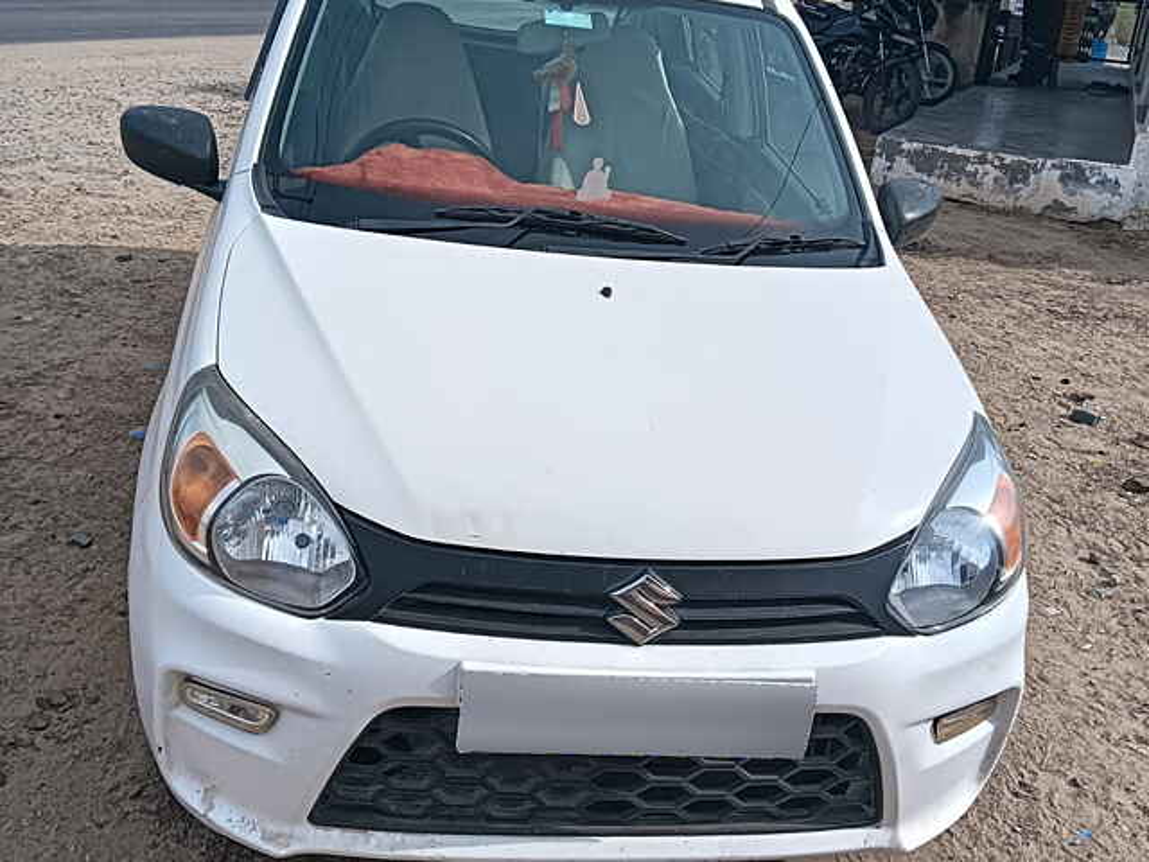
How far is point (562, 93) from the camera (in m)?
3.02
